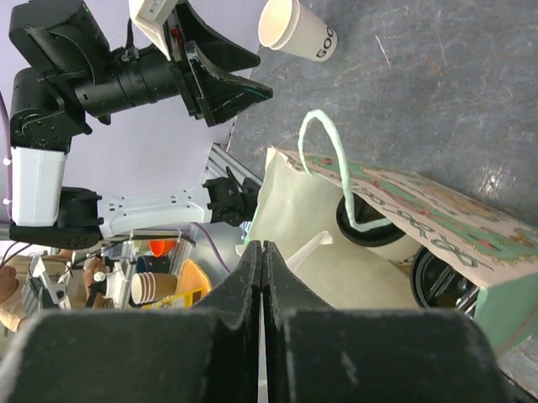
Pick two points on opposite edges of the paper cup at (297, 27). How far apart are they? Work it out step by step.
Actual size ~ 14.1 cm
Edges: (261, 18), (336, 38)
Size in the image = sqrt((336 - 261)**2 + (38 - 18)**2) = 78 px
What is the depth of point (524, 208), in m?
0.366
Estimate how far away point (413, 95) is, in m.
0.480
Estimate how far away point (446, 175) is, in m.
0.435
